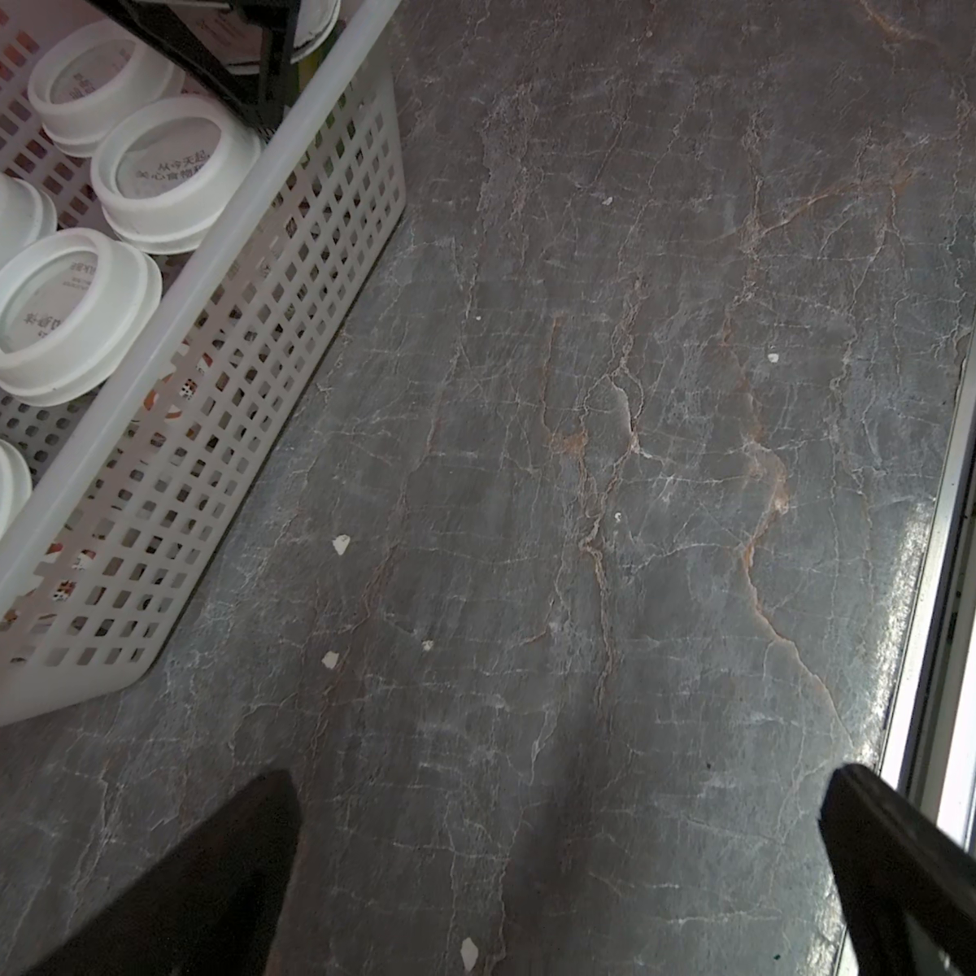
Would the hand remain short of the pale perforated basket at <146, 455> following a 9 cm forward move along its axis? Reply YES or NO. YES
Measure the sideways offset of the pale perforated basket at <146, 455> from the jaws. 14.4 cm to the left
